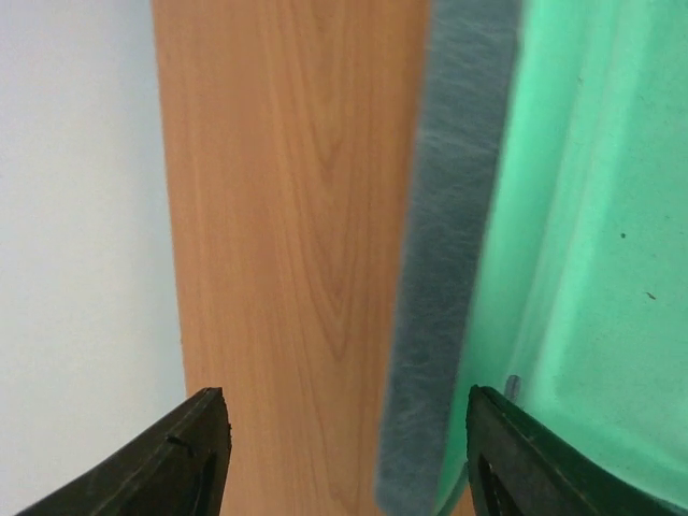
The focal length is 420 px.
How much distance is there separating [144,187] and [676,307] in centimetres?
37.3

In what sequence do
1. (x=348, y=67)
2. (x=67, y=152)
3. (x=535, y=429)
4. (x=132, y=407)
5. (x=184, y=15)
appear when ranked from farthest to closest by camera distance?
(x=132, y=407) > (x=67, y=152) > (x=184, y=15) > (x=348, y=67) > (x=535, y=429)

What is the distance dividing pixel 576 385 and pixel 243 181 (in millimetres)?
213

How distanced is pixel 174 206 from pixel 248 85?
5.42 inches

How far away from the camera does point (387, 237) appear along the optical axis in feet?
0.634

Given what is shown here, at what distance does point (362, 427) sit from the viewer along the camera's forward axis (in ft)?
0.729

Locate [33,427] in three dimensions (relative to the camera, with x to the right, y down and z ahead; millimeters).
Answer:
(-241, 132, 326)

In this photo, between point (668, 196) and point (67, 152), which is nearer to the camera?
point (668, 196)

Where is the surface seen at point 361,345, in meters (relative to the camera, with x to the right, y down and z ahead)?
(0.011, 0.044, 0.215)

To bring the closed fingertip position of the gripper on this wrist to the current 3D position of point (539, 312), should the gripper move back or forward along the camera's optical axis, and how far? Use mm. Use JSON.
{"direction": "forward", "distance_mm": 50}

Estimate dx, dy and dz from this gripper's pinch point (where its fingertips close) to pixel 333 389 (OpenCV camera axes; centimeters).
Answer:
(-0.5, 3.8, 13.9)

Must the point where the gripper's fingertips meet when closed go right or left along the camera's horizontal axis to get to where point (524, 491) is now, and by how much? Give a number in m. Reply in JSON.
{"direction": "right", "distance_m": 0.028}

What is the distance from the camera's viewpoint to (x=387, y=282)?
0.197 meters

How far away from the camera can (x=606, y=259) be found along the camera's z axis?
0.431ft

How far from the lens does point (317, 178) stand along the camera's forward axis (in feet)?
0.725

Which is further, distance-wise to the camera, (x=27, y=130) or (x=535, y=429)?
(x=27, y=130)

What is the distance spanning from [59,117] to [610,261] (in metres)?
0.370

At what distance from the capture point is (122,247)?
0.359 m

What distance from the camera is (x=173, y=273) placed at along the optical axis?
392 millimetres

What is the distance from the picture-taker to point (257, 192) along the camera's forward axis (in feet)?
0.855

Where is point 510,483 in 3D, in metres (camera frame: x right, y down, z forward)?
(0.029, 0.039, 0.072)

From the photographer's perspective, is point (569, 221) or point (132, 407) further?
point (132, 407)

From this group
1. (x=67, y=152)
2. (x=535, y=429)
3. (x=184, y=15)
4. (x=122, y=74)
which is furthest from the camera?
(x=122, y=74)

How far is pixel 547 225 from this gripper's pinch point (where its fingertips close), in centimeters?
9.4

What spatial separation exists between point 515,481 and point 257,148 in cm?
22.6

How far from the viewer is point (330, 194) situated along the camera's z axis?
0.706 feet

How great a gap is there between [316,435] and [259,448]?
0.236ft
